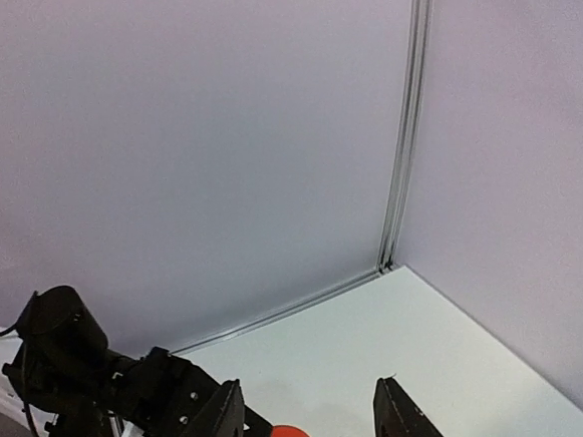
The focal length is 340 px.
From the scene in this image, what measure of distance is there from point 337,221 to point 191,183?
0.343 m

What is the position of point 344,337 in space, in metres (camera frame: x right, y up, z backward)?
(0.106, -0.240, -0.657)

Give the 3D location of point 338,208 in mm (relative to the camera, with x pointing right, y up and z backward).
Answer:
(101, 21, -733)

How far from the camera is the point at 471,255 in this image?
0.654m

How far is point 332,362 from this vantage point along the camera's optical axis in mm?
603

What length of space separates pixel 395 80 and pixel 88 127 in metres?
0.572

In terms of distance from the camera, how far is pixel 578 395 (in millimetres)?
440

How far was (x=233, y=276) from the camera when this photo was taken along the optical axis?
673 millimetres

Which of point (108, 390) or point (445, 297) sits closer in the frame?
point (108, 390)

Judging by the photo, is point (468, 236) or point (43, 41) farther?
point (468, 236)

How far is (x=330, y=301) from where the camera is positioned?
746 millimetres

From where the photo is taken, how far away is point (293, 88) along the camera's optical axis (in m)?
0.548

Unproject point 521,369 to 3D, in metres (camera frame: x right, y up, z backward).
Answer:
(0.468, -0.311, -0.544)

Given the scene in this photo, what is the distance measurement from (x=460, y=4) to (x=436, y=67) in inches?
5.64

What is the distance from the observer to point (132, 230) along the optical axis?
0.524 metres

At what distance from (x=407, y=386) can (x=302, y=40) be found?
63.1 centimetres

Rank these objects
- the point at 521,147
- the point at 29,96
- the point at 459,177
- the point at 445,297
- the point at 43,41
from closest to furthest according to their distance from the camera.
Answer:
the point at 43,41 < the point at 29,96 < the point at 521,147 < the point at 459,177 < the point at 445,297

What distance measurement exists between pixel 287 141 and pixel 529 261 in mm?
502

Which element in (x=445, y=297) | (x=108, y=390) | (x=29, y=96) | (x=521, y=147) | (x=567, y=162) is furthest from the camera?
(x=445, y=297)

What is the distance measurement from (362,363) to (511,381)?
0.310 meters

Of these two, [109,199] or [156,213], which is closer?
[109,199]

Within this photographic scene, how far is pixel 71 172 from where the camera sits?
1.416 feet

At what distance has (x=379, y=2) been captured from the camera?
0.536m
